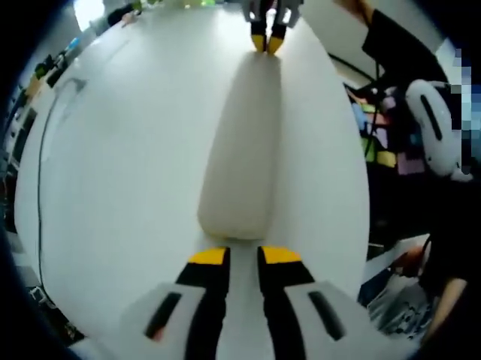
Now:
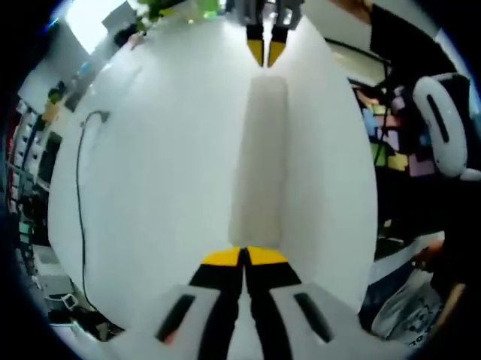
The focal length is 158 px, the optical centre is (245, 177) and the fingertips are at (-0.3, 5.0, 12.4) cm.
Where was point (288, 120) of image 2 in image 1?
[281, 112]
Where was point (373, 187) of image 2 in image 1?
[365, 181]
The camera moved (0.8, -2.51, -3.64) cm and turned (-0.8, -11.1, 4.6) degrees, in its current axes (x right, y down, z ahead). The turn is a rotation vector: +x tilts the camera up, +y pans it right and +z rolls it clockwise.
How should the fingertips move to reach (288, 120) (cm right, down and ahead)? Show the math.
Match in image 1: (281, 112)
Lens distortion: too large to triangulate
Depth: about 21.2 cm
Right of the camera: about 6.3 cm
Down from the camera: about -8.4 cm
Offset = (right, down, depth) - fingertips = (6.3, -8.4, 21.2) - (-0.3, 5.0, 12.4) = (6.6, -13.4, 8.8) cm
Would the fingertips close on that exact spot? no
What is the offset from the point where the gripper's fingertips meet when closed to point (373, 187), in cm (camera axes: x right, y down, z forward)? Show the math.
Match in image 1: (365, 181)
Lens distortion: too large to triangulate
Depth: about 17.3 cm
Right of the camera: about 18.7 cm
Down from the camera: about 1.3 cm
Offset = (right, down, depth) - fingertips = (18.7, 1.3, 17.3) - (-0.3, 5.0, 12.4) = (19.0, -3.7, 4.9) cm
Would the fingertips close on that exact spot? no
